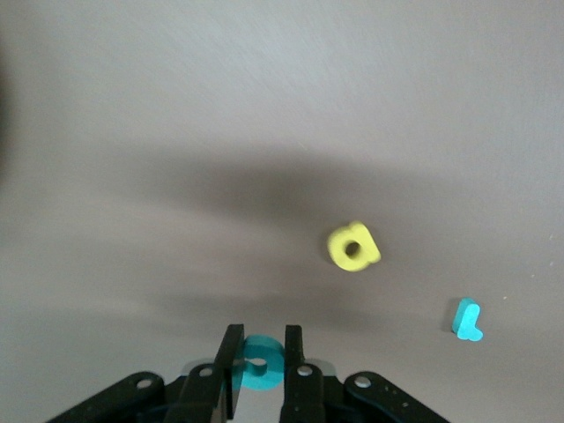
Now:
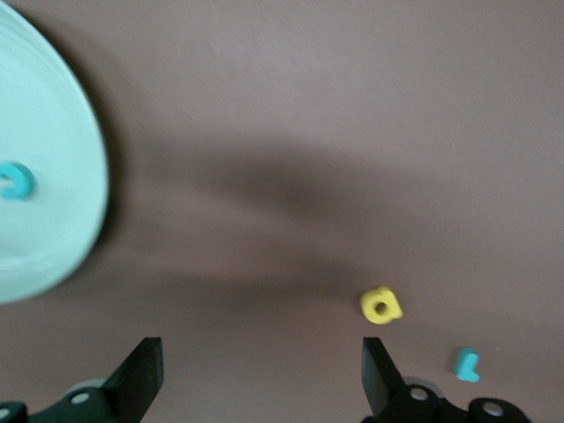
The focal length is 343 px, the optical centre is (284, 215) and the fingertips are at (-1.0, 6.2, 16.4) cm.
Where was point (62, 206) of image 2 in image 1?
out of view
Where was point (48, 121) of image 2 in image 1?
out of view
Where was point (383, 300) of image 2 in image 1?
[356, 239]
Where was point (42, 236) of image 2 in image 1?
out of view
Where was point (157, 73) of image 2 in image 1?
out of view
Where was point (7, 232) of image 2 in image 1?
out of view
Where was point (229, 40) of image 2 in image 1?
out of view
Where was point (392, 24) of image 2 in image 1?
out of view
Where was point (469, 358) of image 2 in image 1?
[470, 311]
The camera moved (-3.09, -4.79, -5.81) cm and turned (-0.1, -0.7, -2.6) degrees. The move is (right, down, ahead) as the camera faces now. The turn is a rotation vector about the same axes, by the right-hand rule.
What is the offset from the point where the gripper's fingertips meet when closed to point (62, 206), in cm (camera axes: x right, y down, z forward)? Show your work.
In image 1: out of view, so can't triangulate
Depth by eye ≈ 22.7 cm
Right of the camera ≈ -14.9 cm
Down from the camera ≈ -0.6 cm
From the fingertips = (right, down, depth) - fingertips = (-14.9, -0.6, 22.7) - (-1.0, 6.2, 16.4) = (-13.9, -6.8, 6.3) cm
Between the fingers? no
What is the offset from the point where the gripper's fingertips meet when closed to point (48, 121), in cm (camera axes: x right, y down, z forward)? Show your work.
In image 1: out of view, so can't triangulate
Depth by eye ≈ 21.3 cm
Right of the camera ≈ -14.9 cm
Down from the camera ≈ -5.9 cm
From the fingertips = (right, down, depth) - fingertips = (-14.9, -5.9, 21.3) - (-1.0, 6.2, 16.4) = (-13.9, -12.1, 4.9) cm
Between the fingers? no
